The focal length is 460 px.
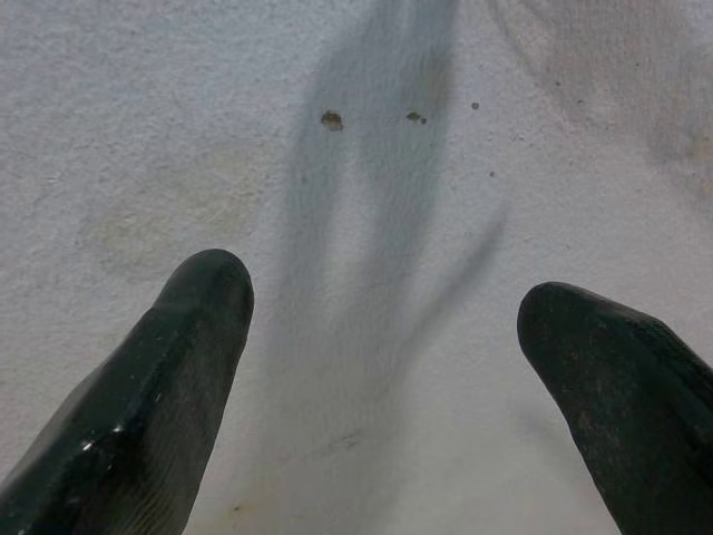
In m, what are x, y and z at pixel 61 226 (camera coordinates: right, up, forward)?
(-0.098, 0.013, 0.153)

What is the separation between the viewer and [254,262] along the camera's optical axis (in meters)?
0.175

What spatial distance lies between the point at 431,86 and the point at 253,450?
19.2 centimetres

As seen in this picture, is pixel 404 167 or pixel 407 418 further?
pixel 407 418

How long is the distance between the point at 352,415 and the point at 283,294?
0.312ft

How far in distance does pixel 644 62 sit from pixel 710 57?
0.119 feet

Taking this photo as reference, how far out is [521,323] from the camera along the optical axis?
108mm

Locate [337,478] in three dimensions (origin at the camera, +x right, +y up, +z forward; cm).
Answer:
(-1.0, -12.8, 27.4)

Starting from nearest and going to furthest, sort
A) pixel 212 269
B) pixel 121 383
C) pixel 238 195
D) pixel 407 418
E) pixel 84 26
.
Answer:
pixel 121 383, pixel 212 269, pixel 84 26, pixel 238 195, pixel 407 418

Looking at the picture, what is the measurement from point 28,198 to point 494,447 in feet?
0.985

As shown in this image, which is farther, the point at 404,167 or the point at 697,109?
the point at 697,109

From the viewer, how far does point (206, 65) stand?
0.465 feet

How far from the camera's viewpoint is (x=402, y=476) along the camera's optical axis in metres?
0.297

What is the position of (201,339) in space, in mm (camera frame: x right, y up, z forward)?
(-24, -12, 72)

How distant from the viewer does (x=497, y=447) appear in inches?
12.40

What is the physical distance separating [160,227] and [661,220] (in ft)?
0.815

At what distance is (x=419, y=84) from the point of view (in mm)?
162

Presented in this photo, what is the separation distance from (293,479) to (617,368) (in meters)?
0.226

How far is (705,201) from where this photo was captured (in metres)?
0.246

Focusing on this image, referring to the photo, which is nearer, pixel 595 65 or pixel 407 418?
pixel 595 65

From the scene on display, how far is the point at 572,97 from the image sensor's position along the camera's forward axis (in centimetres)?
18.5

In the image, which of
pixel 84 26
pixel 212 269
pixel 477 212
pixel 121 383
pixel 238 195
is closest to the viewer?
pixel 121 383

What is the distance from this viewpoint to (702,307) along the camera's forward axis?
0.988ft
